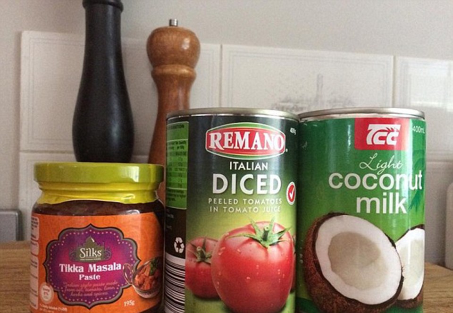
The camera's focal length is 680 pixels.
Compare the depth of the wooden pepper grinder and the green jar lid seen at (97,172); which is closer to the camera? green jar lid
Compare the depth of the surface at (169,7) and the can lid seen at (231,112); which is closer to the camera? can lid seen at (231,112)
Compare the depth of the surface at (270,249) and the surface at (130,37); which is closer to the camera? surface at (270,249)
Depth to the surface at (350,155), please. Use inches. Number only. 15
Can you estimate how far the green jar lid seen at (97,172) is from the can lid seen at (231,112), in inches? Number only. 3
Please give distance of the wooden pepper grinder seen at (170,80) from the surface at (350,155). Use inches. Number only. 9
